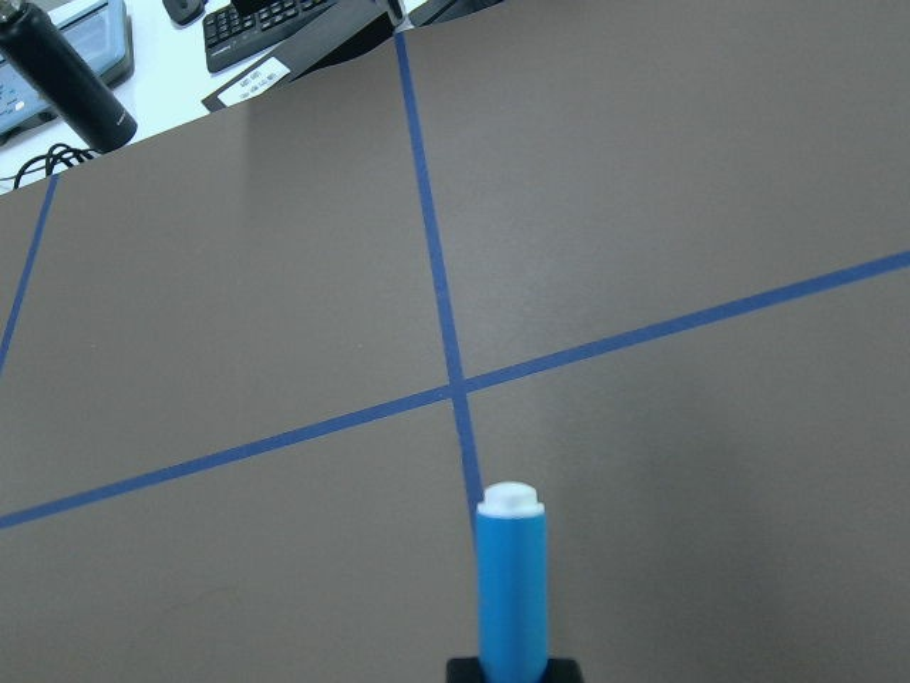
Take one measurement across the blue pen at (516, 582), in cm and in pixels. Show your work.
Real span ≈ 1.4 cm
Edge pixels: (478, 583), (545, 582)
Span in the image = √((545 − 478)² + (583 − 582)²) = 67 px
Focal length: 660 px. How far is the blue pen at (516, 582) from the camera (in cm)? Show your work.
Depth = focal length × real span / span in the image = 660 × 1.4 / 67 = 13.8 cm
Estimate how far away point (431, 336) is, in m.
0.477
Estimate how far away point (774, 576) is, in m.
0.330
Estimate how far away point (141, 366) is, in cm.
55.2
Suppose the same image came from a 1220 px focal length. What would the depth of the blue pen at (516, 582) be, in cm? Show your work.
Depth = focal length × real span / span in the image = 1220 × 1.4 / 67 = 25.5 cm
